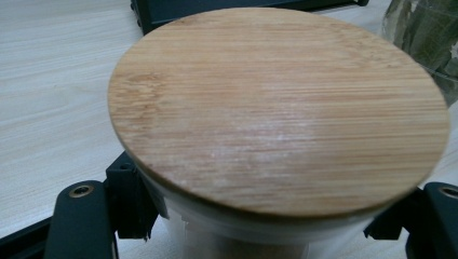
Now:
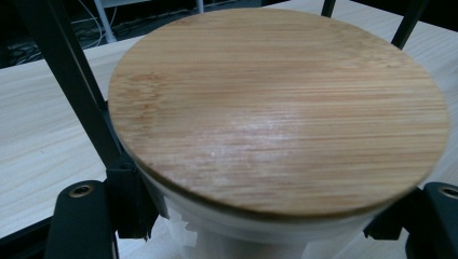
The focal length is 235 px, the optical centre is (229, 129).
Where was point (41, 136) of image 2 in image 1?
[87, 14]
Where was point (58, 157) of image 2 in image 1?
[99, 23]
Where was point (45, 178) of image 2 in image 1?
[90, 31]
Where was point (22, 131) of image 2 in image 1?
[73, 11]
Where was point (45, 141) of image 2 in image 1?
[90, 16]
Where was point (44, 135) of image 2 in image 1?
[89, 13]
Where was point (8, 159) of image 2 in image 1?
[64, 21]
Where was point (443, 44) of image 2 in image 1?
out of view
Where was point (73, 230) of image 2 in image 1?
on the gripper
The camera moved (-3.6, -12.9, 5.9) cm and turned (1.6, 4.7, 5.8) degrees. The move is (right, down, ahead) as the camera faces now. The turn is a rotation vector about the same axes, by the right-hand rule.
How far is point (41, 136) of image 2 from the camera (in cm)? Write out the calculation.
Same point in image 1: (87, 14)
Lens distortion: small
With the camera's turn undone = (87, 14) rotated by (-1.6, -4.7, -5.8) degrees = (50, 32)
Parallax in y = 32 - 136 = -104 px
Pixels from centre = 32 - 129 = -97 px
Depth = (focal length · move down - pixels from centre · move ahead) / parallax = (235 · (-12.9) - (-97) · 5.9) / (-104) = (-3031.5 - (-572.3)) / (-104) = -2459.2 / (-104) = 23.6 cm
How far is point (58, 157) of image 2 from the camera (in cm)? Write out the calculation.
Same point in image 1: (99, 23)
Lens distortion: small
With the camera's turn undone = (99, 23) rotated by (-1.6, -4.7, -5.8) degrees = (64, 41)
Parallax in y = 41 - 157 = -116 px
Pixels from centre = 41 - 129 = -88 px
Depth = (focal length · move down - pixels from centre · move ahead) / parallax = (235 · (-12.9) - (-88) · 5.9) / (-116) = (-3031.5 - (-519.2)) / (-116) = -2512.3 / (-116) = 21.7 cm
